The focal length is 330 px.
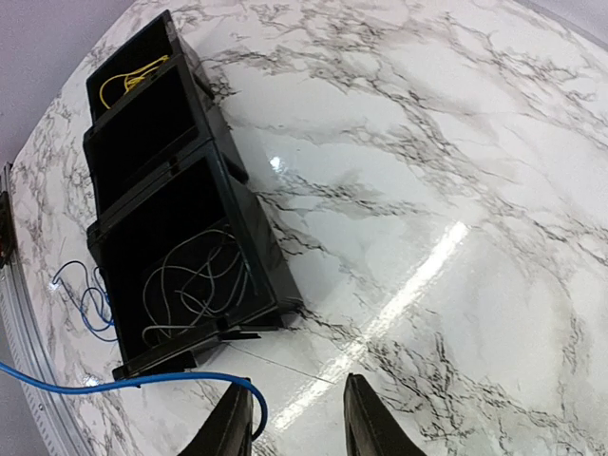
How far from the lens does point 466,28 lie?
0.254 m

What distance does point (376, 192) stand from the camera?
0.801 feet

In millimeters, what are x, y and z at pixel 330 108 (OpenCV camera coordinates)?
(31, -104, 280)

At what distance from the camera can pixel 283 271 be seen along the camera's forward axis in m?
0.233

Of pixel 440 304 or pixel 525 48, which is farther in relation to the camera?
pixel 525 48

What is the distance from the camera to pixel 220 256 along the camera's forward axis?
0.885 feet

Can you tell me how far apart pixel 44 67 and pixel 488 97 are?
2.779 ft

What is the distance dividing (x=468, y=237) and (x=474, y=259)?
16mm

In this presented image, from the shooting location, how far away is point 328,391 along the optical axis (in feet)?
0.704

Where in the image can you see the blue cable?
[114,386]

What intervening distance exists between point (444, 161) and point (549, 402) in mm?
196

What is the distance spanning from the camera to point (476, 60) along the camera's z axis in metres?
0.243

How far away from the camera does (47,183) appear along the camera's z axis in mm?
447

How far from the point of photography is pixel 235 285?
254 millimetres

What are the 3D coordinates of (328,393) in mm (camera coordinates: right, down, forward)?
(23, 121, 214)

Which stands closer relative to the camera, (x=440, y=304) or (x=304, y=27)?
(x=440, y=304)

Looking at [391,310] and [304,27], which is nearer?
[391,310]

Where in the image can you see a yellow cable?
(133, 81)

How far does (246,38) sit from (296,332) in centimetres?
33.6
